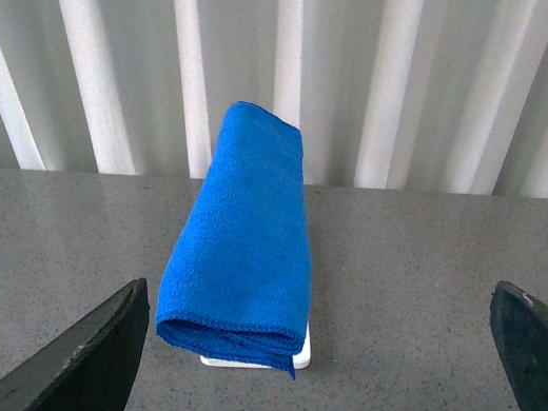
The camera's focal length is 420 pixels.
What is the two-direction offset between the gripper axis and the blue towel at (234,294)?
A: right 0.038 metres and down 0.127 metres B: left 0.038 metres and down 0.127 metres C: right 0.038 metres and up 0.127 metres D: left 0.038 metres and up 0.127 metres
B

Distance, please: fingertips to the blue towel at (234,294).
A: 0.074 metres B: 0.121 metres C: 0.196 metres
C

